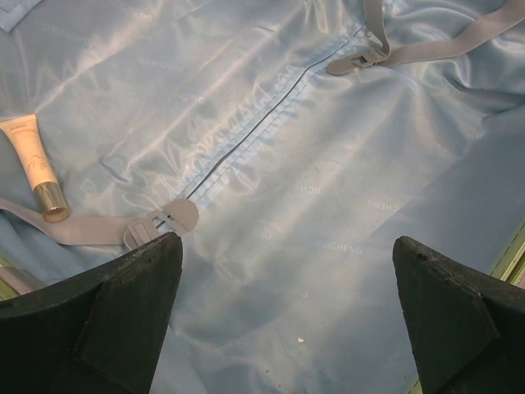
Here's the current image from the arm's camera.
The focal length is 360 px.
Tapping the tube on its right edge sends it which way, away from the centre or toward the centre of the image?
away from the centre
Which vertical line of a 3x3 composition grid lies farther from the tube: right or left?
right
